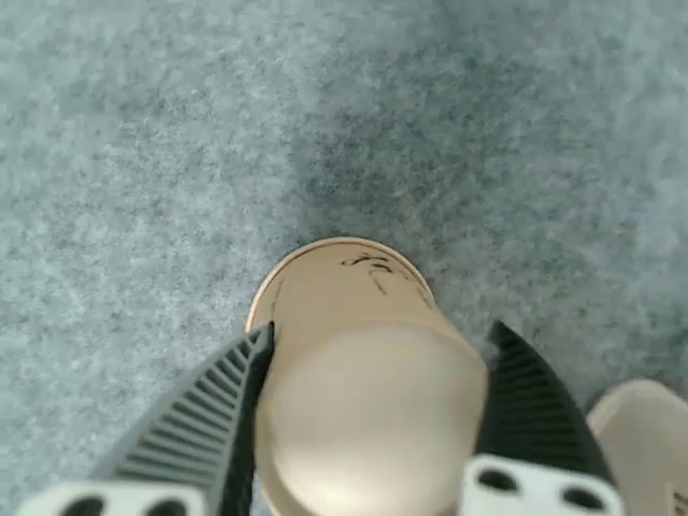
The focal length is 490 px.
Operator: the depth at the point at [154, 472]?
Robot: 8.2 centimetres
